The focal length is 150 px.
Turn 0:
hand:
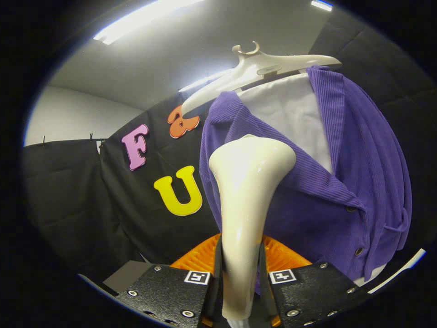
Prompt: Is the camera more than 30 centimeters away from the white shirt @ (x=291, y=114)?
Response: No

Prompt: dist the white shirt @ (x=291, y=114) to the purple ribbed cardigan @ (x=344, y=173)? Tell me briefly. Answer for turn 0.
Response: About 12.8 centimeters apart.

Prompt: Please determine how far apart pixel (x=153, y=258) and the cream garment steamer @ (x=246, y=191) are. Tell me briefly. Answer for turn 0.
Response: roughly 115.5 centimeters

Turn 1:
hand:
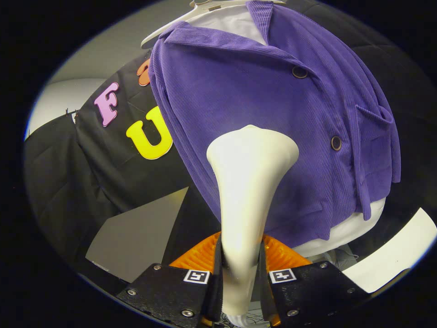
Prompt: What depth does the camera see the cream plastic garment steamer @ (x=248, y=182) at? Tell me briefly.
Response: 11.3 centimeters.

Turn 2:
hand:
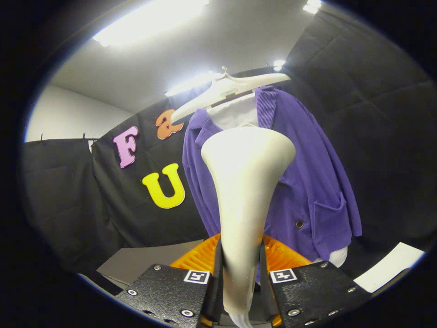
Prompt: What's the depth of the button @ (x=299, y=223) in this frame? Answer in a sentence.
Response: It's 27.4 centimeters away.

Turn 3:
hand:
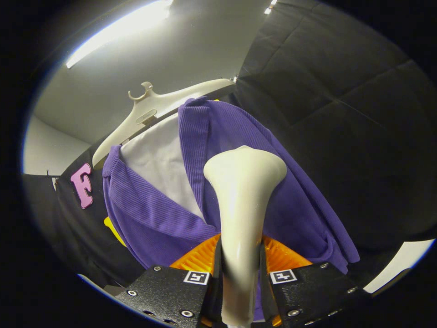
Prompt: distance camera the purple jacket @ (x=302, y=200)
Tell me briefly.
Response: 17.4 centimeters, roughly.

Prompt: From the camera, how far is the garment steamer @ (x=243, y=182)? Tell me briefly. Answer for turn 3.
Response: Roughly 12.3 centimeters from the viewpoint.

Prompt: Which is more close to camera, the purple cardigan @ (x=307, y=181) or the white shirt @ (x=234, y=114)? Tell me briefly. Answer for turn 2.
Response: Going with the purple cardigan.

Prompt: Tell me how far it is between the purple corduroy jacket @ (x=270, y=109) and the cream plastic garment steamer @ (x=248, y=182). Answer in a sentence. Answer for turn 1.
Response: I'd say 12.6 centimeters.

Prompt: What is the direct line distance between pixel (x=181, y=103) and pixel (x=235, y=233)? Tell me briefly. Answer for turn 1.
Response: Roughly 19.9 centimeters.

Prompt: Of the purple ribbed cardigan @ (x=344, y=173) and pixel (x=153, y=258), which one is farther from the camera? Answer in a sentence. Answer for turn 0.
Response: Pixel (x=153, y=258) is the more distant one.

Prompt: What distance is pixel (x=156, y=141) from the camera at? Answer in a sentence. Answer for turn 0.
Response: It's roughly 93.1 centimeters from the lens.

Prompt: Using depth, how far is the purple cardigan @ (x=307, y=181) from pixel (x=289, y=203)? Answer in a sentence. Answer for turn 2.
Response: They're about 6.6 centimeters apart.

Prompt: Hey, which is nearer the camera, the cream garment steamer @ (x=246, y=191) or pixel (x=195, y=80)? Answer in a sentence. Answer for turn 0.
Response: The cream garment steamer @ (x=246, y=191) sits closer.

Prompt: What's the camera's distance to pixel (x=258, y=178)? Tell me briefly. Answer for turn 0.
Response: Looks like 11.6 centimeters.

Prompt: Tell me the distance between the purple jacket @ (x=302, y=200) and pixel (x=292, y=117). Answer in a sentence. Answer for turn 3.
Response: My estimate is 67.2 centimeters.

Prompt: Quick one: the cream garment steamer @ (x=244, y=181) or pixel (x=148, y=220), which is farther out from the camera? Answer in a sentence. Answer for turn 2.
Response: That would be pixel (x=148, y=220).

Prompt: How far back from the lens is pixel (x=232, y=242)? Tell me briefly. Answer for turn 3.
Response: Depth: 10.2 centimeters.

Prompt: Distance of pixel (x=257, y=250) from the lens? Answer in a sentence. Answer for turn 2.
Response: Its depth is about 9.7 centimeters.

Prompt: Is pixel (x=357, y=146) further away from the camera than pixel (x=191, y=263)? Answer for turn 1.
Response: Yes

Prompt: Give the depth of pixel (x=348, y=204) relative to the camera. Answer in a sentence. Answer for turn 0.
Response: Its depth is about 13.2 centimeters.

